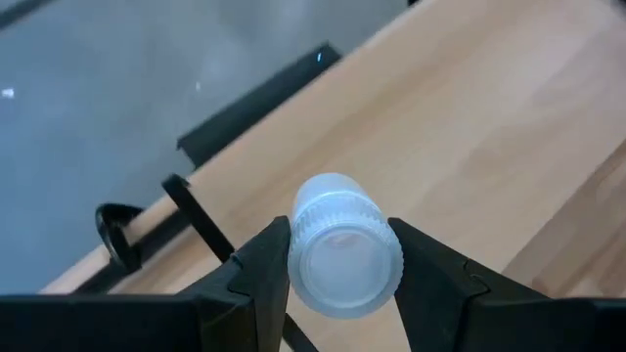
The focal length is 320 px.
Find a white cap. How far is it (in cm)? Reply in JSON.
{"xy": [344, 264], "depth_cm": 8.5}
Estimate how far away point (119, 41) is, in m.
1.304
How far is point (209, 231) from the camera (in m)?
0.189
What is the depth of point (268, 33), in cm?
135.4
